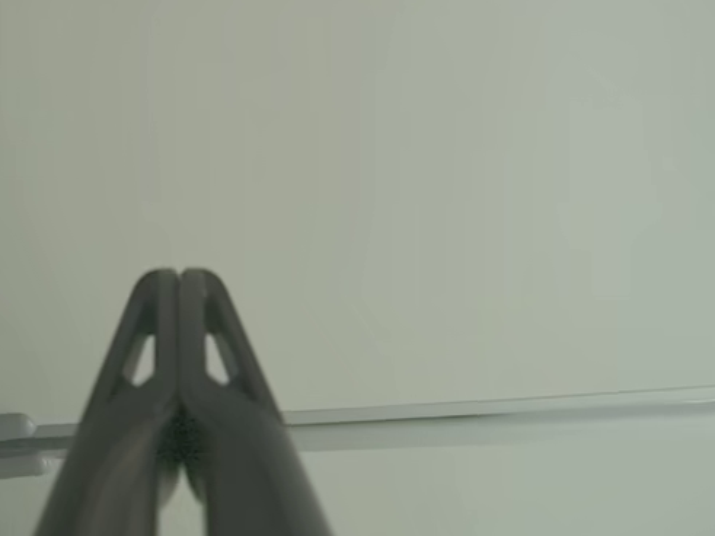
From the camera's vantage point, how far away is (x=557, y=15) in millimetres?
648

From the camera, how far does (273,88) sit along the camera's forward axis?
64.0cm

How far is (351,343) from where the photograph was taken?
2.780 feet

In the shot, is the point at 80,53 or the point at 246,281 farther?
the point at 246,281

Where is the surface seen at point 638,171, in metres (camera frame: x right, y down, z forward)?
(0.267, -0.096, 0.762)

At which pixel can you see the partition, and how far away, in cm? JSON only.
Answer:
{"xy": [374, 31], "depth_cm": 62.5}

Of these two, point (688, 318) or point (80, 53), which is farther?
point (688, 318)

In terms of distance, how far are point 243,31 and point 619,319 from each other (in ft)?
1.77

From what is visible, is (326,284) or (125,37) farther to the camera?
(326,284)

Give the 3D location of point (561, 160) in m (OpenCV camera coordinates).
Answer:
(0.191, -0.104, 0.740)

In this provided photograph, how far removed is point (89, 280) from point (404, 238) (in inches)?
13.23

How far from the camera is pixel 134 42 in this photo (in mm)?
590

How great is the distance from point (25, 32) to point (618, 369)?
0.76 metres

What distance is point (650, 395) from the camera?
95.1cm

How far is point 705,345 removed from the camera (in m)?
0.92

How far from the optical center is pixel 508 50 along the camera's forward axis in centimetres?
66.0

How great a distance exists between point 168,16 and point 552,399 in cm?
65.2

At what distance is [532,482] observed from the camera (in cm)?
102.3
